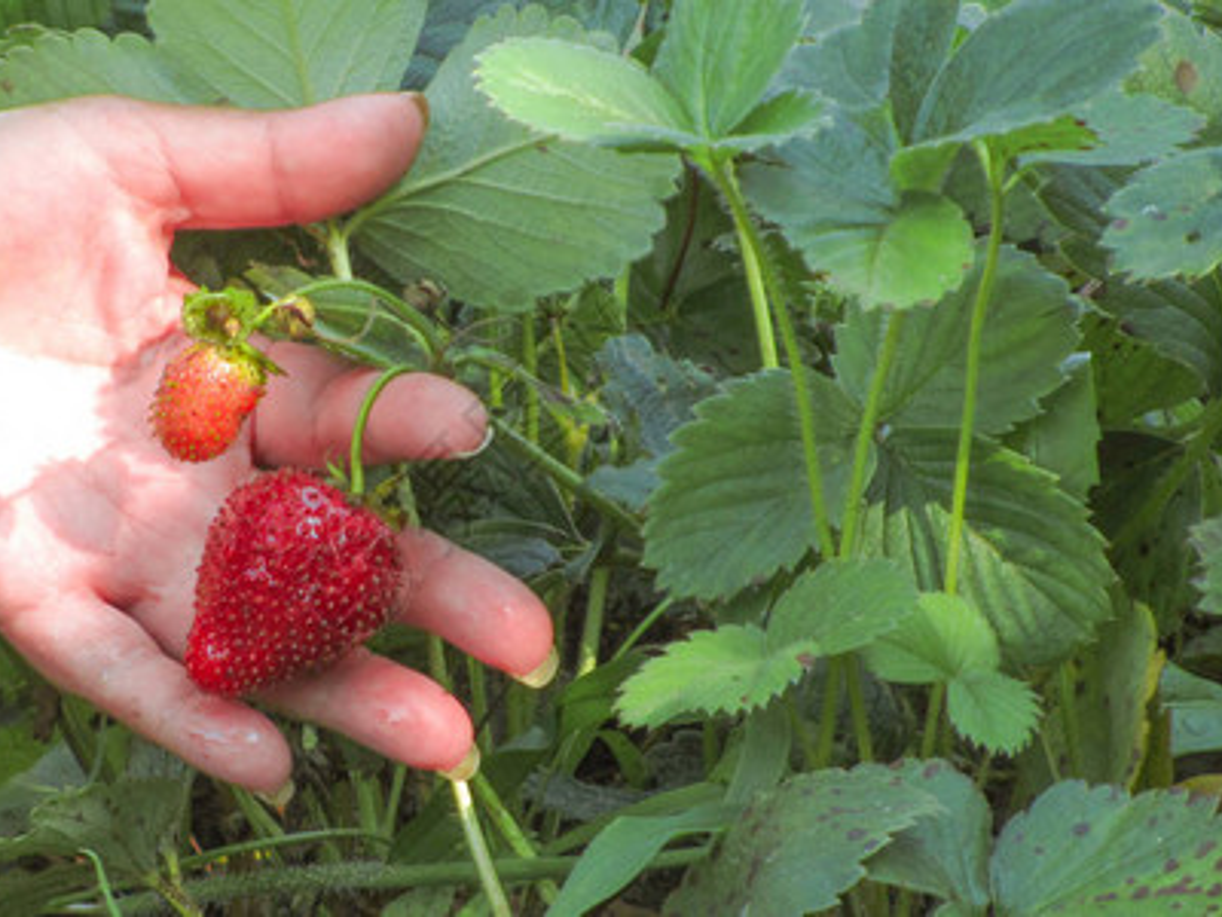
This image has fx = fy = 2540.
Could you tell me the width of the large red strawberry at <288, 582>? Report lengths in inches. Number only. 1.4
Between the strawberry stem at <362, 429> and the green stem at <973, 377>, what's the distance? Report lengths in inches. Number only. 4.4
